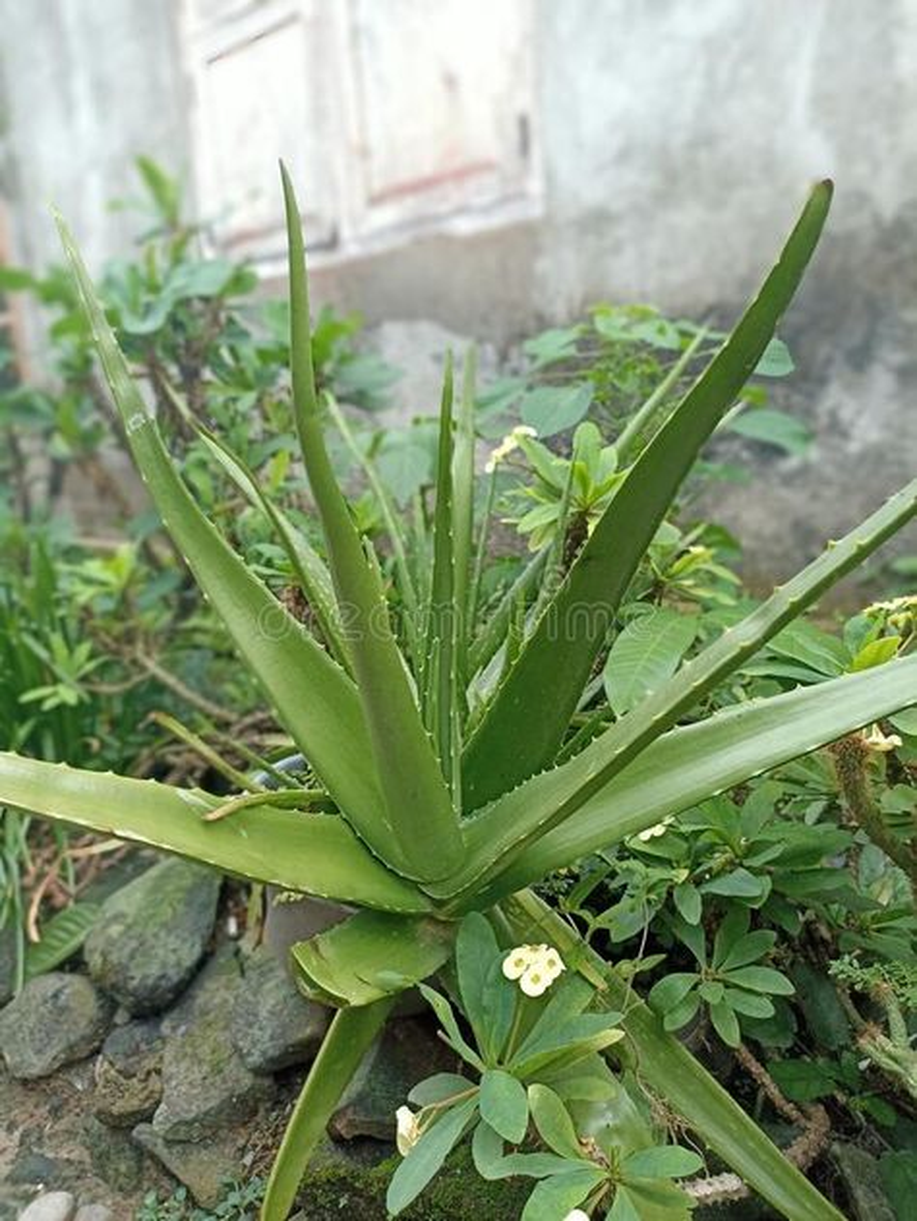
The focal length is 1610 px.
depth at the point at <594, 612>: 103cm
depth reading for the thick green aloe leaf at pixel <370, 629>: 98cm
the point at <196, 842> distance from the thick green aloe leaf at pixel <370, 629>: 19cm
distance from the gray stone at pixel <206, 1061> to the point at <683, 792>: 52cm
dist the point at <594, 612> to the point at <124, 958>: 63cm
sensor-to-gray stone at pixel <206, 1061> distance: 130cm
